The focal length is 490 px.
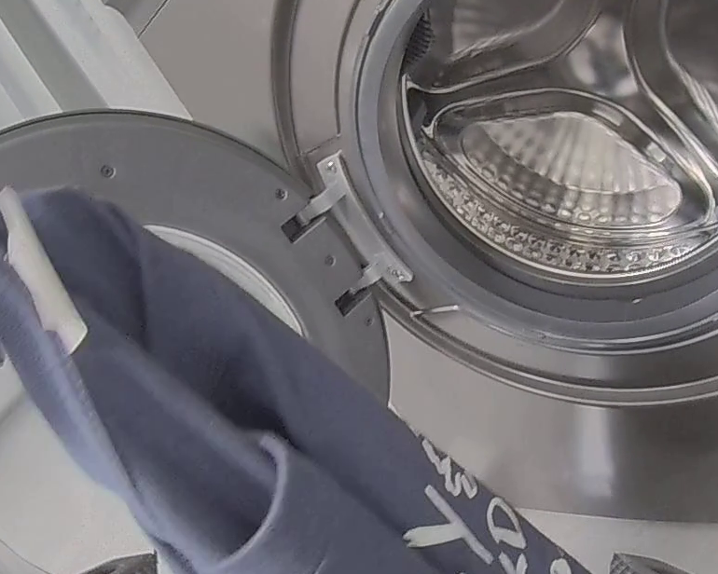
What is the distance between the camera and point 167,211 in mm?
338

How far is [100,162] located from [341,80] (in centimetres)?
18.5

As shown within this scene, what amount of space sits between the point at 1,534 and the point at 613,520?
0.64 metres

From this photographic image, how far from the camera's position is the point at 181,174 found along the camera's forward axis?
34.0 centimetres

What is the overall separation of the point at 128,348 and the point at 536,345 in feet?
1.25

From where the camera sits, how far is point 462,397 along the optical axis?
0.51m

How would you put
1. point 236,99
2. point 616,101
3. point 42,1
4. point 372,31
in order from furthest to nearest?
1. point 42,1
2. point 616,101
3. point 236,99
4. point 372,31

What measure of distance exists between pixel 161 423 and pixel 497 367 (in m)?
0.40

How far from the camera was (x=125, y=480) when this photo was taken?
0.368 feet

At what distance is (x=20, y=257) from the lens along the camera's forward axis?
0.11 metres

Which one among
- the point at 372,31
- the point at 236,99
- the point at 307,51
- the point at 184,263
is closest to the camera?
the point at 184,263

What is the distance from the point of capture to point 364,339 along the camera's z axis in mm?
423

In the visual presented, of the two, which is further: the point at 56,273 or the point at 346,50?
the point at 346,50

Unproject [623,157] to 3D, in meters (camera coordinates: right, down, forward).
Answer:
(0.328, -0.165, 0.550)

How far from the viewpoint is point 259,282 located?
1.237 ft

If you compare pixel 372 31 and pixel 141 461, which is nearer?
pixel 141 461

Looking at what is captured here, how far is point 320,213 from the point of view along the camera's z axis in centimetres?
41.0

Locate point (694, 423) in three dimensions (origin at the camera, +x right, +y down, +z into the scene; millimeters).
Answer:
(302, 120, 371)

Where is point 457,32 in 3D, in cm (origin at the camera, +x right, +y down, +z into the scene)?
(12.3, -32.7, 57.4)

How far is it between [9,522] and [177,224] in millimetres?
254

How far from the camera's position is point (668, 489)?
1.433ft

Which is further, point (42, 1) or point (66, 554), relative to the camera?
point (42, 1)

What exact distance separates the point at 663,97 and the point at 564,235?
210mm
